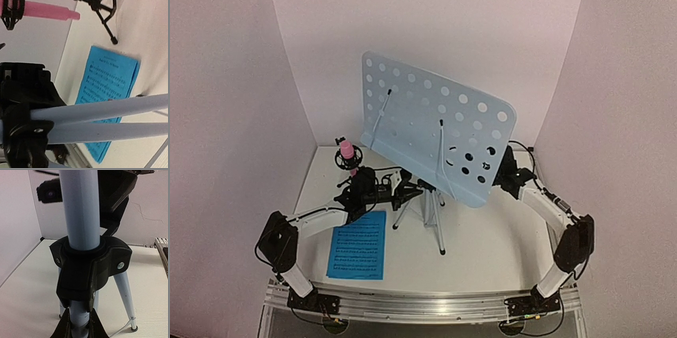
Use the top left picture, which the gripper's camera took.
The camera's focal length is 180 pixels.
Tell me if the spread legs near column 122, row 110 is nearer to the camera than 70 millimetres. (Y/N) N
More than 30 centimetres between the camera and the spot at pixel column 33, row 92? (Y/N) N
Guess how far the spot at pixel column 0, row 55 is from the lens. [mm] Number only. 633
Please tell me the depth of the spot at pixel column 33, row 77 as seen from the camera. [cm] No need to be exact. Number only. 23
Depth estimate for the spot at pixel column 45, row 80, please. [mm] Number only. 231
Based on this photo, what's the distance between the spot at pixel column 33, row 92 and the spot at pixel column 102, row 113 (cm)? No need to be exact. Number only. 10
